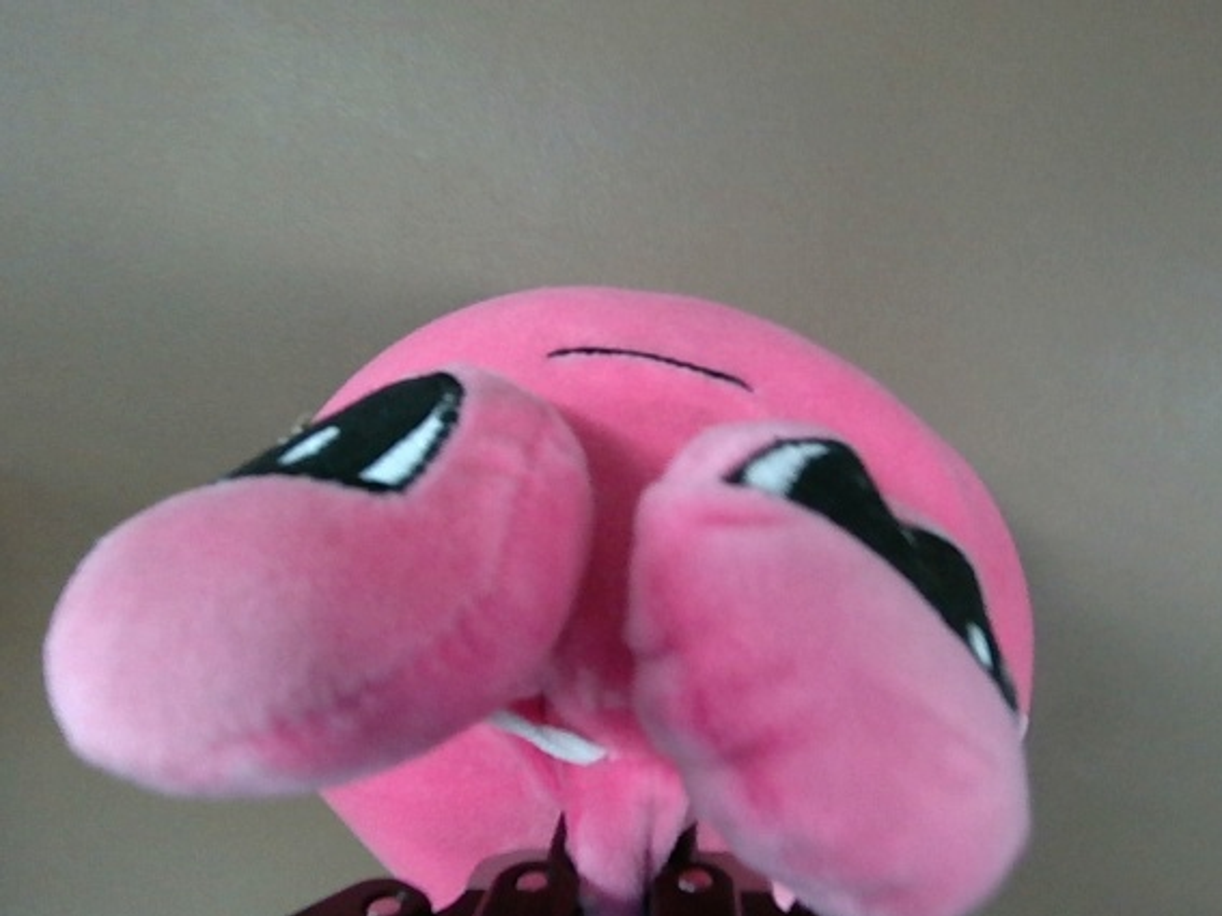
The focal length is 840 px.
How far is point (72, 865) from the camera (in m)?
0.287
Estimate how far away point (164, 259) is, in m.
0.246
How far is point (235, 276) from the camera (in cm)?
24.7
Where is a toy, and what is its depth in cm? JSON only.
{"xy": [611, 561], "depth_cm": 11.4}
